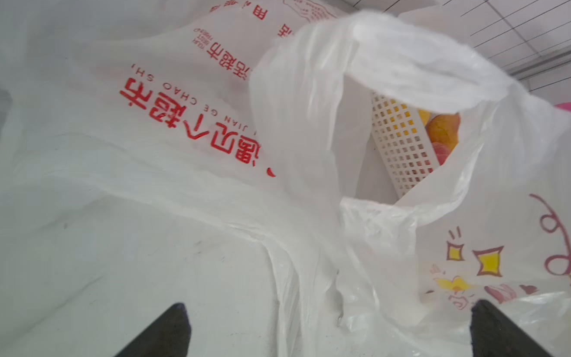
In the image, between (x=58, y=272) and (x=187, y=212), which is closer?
(x=58, y=272)

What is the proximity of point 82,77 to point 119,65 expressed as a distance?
0.027 meters

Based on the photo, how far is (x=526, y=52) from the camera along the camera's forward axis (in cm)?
59.5

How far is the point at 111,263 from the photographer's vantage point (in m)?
0.233

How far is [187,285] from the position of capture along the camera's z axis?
0.267 meters

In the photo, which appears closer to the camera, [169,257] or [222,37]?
[169,257]

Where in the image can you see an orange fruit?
(439, 122)

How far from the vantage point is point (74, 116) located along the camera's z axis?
0.223 meters

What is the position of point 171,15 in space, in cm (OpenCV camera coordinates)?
(-10.2, -14.0, 26.7)

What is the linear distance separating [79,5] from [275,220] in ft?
0.778

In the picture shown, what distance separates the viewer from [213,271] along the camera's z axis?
28.0 centimetres

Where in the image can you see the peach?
[441,153]

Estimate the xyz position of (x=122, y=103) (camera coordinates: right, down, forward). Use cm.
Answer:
(-12.6, -5.7, 24.2)

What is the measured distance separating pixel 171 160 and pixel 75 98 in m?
0.075

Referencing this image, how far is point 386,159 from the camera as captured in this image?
0.413m

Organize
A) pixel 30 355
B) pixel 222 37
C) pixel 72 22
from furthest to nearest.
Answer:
pixel 222 37, pixel 72 22, pixel 30 355

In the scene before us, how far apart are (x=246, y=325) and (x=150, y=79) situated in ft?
0.733

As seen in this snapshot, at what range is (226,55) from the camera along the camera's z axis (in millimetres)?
289

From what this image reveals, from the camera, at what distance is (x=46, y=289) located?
214 mm
